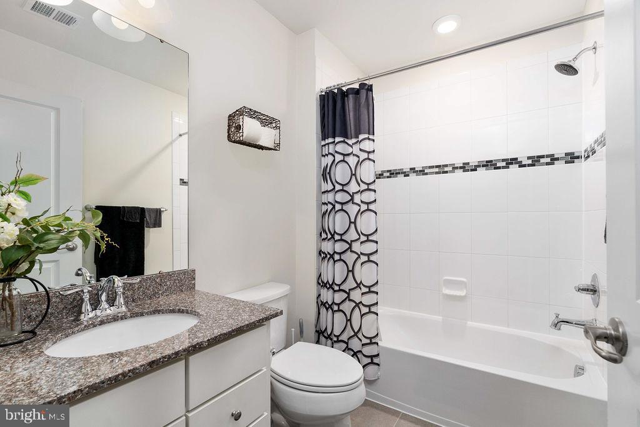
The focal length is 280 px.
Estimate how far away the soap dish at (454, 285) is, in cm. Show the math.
Opposite edges: (441, 286), (467, 286)
True size ~ 20.3 cm
Apparent size = 467 - 441 = 26 px
Depth = focal length * true size / apparent size = 280 * 20.3 / 26 = 218.6 cm
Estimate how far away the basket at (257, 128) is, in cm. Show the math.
Opposite edges: (227, 121), (280, 134)
True size ~ 31.3 cm
Apparent size = sqrt((280 - 227)**2 + (134 - 121)**2) = 55 px
Depth = focal length * true size / apparent size = 280 * 31.3 / 55 = 159.3 cm
